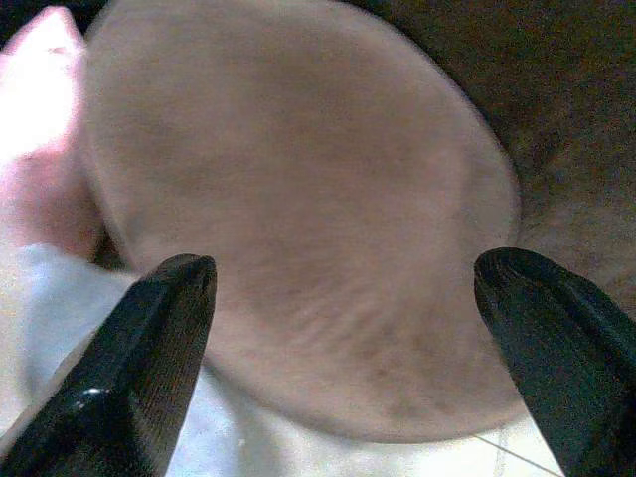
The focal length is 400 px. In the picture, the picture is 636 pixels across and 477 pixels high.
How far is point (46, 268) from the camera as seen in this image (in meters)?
0.378

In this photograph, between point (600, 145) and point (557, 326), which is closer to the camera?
point (557, 326)

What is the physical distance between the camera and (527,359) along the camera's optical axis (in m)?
0.084

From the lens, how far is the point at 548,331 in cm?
7.5

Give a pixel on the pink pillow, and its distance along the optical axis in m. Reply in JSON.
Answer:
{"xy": [39, 145], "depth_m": 0.473}

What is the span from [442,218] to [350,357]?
20.1cm

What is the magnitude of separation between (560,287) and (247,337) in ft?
1.160

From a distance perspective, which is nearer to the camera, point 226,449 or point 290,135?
point 226,449

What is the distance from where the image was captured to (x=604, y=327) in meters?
0.064

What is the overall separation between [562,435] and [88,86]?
1.923 feet

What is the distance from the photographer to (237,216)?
0.422 m

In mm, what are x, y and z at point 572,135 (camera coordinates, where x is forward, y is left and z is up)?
(478, -304, 117)

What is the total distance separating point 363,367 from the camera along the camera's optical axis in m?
0.397

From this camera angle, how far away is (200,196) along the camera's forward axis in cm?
42.9

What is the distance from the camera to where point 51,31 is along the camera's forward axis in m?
0.571

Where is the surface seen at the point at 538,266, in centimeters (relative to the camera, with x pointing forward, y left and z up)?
(8.3, -4.5, -0.6)

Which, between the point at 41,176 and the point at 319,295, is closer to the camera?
the point at 319,295

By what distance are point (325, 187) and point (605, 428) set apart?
1.301ft
